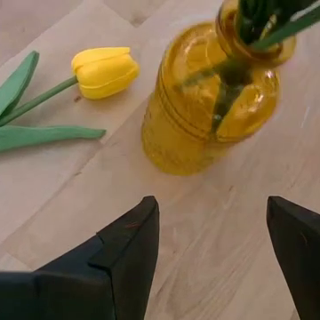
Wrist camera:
How far does the yellow tulip @ (105,72) lie from the point of view of this shot?
(A) 296 mm (B) 195 mm (C) 447 mm

B

Hey, how wide's the yellow tulip @ (105,72)?
(A) 42 mm (B) 25 mm

A

